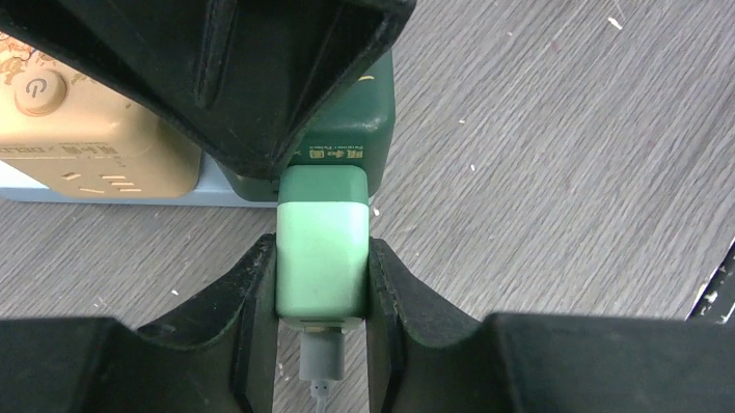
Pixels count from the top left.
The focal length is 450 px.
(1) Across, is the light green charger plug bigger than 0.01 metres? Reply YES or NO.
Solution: YES
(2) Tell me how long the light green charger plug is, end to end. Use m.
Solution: 0.045 metres
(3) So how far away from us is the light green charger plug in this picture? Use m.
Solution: 0.126 metres
